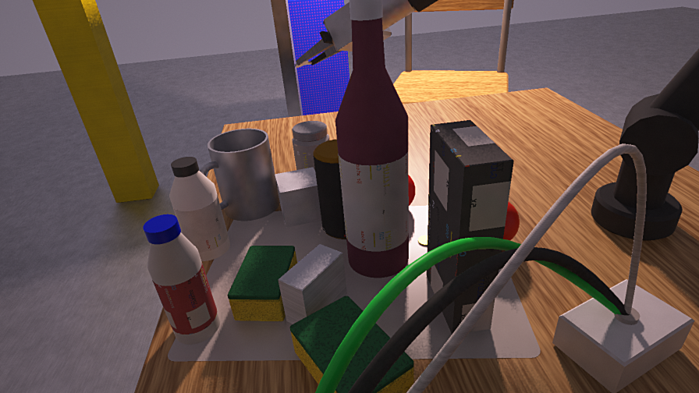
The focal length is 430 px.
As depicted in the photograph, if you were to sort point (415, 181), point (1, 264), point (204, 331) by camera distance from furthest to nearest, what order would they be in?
1. point (1, 264)
2. point (415, 181)
3. point (204, 331)

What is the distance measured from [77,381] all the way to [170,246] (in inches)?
41.81

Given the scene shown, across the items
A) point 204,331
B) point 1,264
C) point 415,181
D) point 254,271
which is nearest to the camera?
point 204,331

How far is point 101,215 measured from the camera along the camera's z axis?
1910 millimetres

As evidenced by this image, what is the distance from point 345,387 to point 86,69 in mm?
1814

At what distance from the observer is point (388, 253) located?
494 mm

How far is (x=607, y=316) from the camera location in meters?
0.387

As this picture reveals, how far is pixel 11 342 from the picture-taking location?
1.303 m

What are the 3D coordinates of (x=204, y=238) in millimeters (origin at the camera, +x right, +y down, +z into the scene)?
(-185, 54, 547)

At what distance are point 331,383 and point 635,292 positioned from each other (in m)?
0.343

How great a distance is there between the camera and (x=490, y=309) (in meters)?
0.419

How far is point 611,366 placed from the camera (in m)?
0.357

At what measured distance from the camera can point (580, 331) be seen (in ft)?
1.237

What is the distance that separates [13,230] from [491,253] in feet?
7.086

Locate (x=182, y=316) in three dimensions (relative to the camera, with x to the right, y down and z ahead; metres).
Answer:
(-0.165, 0.118, 0.424)

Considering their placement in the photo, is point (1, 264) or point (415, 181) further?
point (1, 264)

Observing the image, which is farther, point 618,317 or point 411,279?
point 618,317

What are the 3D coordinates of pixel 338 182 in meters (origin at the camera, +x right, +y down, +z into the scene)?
(-0.014, -0.017, 0.533)

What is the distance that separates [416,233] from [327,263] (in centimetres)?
17.8

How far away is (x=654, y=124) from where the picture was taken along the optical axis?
472 mm

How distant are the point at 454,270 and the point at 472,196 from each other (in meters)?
0.082

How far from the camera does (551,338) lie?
0.420m
